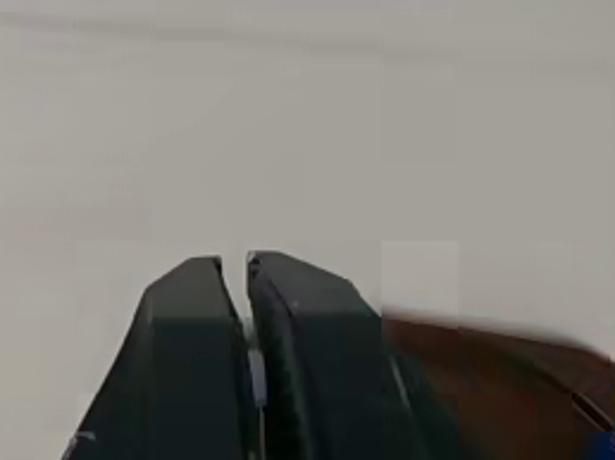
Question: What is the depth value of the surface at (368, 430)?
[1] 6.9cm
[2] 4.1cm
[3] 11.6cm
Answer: [1] 6.9cm

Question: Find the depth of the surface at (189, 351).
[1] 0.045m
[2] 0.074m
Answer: [2] 0.074m

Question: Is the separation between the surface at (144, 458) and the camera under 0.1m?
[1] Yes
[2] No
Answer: [1] Yes

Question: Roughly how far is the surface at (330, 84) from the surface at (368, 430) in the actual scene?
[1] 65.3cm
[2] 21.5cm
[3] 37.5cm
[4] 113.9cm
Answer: [2] 21.5cm

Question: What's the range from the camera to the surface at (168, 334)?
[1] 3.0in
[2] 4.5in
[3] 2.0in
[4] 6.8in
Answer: [1] 3.0in

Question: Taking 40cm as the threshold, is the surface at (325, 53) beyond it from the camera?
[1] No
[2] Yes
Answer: [1] No

